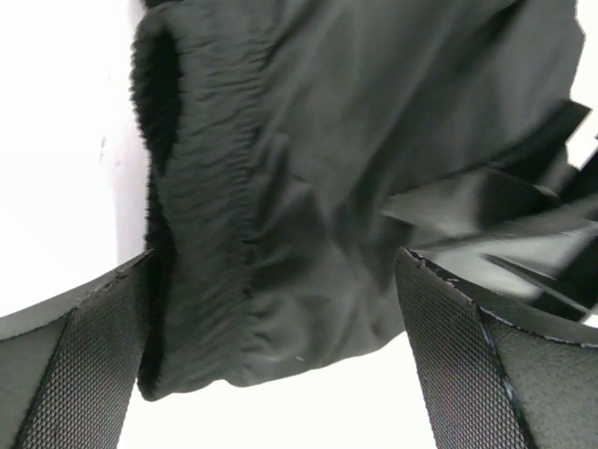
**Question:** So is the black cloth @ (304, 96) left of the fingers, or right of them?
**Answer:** That's right.

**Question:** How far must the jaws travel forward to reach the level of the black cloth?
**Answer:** 7 cm more.

